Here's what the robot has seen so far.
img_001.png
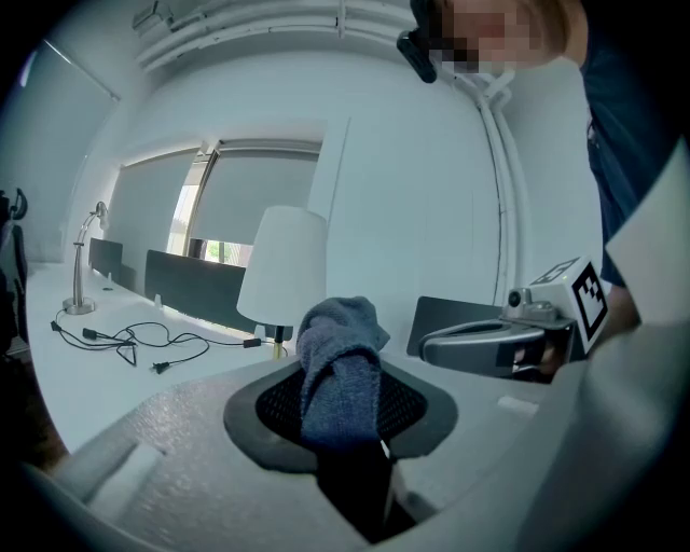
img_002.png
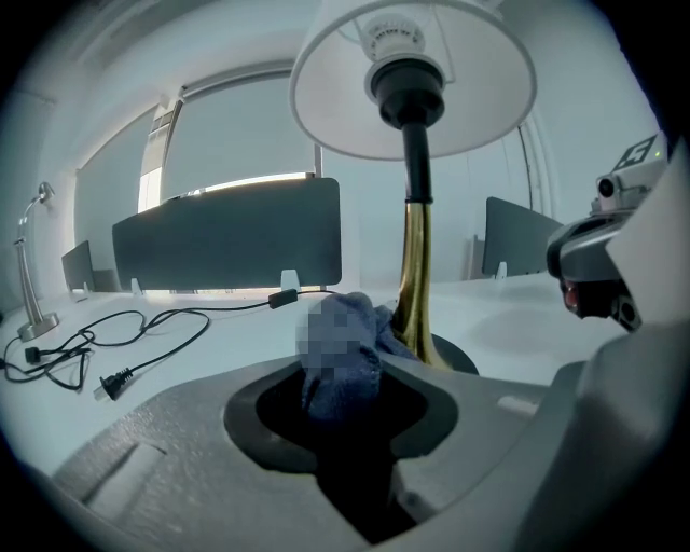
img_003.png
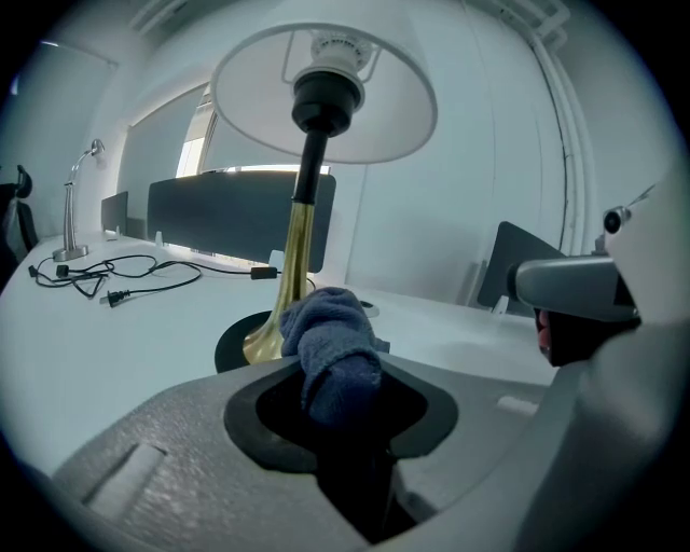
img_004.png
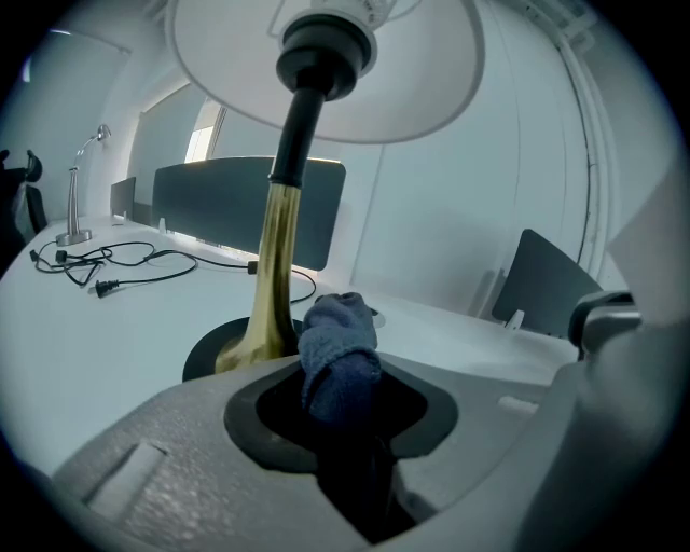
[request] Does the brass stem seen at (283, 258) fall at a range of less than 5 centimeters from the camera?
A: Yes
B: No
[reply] B
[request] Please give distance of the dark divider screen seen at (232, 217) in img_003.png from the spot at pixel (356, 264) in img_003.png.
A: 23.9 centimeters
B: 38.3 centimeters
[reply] B
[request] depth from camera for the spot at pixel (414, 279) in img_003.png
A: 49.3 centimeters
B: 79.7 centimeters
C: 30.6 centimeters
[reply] A
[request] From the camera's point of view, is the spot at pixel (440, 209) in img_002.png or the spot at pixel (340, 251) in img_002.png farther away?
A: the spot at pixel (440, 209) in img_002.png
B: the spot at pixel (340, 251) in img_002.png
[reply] A
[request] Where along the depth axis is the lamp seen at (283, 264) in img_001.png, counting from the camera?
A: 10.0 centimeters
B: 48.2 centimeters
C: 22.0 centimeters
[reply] C
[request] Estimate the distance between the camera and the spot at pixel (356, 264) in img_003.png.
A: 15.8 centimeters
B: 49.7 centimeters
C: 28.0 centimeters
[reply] B
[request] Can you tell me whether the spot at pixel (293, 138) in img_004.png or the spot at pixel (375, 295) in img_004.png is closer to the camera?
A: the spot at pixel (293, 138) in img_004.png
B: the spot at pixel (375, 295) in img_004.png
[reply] A
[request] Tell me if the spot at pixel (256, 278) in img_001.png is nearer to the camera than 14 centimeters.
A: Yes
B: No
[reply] B
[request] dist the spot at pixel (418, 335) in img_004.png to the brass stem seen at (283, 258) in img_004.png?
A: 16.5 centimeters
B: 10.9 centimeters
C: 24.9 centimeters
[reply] C
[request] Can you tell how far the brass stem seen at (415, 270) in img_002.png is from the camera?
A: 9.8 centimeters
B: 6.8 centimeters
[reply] A
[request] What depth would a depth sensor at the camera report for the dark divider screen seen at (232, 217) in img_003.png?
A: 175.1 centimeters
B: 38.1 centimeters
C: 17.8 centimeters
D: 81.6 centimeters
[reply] B
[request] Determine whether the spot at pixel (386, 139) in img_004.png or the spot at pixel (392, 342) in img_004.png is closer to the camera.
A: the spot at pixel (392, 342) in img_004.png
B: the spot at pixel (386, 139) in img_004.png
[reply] B
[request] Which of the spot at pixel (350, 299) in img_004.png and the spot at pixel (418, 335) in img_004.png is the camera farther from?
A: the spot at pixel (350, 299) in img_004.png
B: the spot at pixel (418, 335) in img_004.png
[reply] B
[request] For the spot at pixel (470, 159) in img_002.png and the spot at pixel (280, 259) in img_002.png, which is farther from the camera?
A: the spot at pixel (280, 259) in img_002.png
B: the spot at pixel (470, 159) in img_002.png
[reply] B
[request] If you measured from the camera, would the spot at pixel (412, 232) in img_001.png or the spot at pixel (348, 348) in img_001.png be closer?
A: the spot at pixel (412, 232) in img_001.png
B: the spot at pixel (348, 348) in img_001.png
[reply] B
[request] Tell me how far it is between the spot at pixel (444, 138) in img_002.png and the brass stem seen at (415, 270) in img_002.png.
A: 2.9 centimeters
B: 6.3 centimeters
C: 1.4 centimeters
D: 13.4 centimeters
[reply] D
